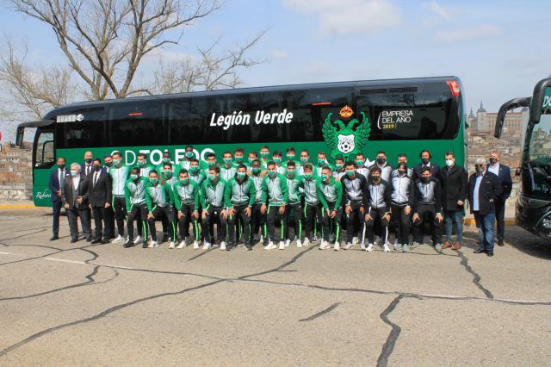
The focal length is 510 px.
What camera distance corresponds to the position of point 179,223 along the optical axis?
995 cm

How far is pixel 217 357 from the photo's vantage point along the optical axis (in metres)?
4.23

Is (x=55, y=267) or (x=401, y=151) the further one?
(x=401, y=151)

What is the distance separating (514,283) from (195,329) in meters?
4.24

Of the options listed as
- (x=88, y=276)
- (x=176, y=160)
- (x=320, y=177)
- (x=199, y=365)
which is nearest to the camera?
(x=199, y=365)

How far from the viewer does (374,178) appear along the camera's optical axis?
925 centimetres

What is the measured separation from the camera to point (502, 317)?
17.0ft

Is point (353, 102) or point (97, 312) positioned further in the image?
point (353, 102)

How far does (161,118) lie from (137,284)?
23.6 ft

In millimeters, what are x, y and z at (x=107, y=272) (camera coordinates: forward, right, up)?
(7691, -2539, -1344)

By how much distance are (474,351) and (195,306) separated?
9.78ft

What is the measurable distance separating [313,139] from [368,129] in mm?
1267

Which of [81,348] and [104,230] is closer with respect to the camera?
[81,348]

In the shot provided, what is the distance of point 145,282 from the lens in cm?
701

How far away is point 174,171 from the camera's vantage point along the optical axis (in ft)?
34.8

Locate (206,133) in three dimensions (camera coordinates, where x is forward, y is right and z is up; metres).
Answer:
(12.66, -1.72, 1.25)

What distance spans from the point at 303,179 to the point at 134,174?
3351mm

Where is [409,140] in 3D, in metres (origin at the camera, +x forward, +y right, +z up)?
(10.65, 2.80, 0.89)

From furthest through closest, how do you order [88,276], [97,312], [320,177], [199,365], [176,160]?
[176,160] > [320,177] > [88,276] > [97,312] > [199,365]

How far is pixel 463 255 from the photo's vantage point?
8.63 metres

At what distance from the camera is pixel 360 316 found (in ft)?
17.3

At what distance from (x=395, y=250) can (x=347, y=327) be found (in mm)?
4556

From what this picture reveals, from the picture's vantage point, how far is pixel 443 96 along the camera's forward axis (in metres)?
10.5
